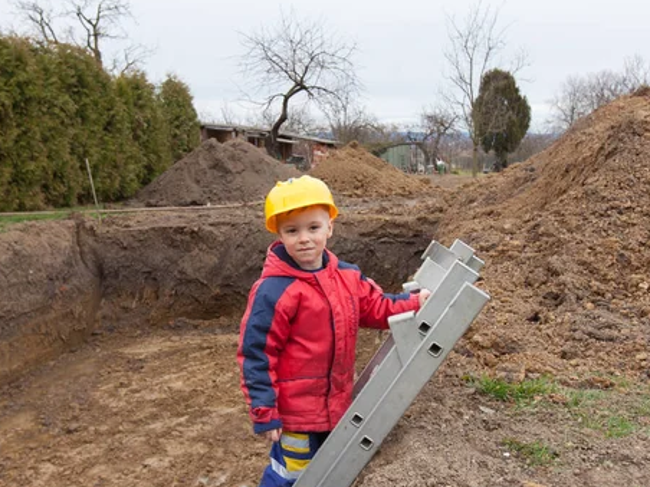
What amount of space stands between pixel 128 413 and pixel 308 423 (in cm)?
385

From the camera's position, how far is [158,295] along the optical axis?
8.56 metres

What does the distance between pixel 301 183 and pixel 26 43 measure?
32.9 ft

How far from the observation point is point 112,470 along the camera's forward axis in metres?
4.37

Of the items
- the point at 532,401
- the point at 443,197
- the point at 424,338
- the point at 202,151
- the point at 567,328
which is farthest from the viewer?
the point at 202,151

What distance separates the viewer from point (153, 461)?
14.7 feet

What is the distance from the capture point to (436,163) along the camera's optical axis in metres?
39.1

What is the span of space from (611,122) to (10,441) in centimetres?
672

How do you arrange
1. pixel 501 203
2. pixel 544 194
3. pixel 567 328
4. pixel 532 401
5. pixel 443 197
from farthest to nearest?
pixel 443 197, pixel 501 203, pixel 544 194, pixel 567 328, pixel 532 401

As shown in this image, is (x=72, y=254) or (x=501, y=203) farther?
(x=72, y=254)

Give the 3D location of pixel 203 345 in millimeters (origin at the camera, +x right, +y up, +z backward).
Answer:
(-1753, -1471, -7491)

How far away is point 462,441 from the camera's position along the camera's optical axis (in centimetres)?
204

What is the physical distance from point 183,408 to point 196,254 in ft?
11.9

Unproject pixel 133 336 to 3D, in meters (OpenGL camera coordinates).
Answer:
(-2.98, -1.45, -8.03)

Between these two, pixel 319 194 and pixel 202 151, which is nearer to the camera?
pixel 319 194

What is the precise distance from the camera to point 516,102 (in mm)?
33257

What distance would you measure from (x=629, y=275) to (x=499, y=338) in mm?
1220

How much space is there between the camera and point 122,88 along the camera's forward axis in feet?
42.3

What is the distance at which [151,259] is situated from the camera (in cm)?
853

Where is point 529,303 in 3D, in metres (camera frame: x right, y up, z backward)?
(1.34, -0.40, -3.51)

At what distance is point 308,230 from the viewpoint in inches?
88.5

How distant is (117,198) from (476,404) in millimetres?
12374

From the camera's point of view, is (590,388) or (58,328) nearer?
(590,388)
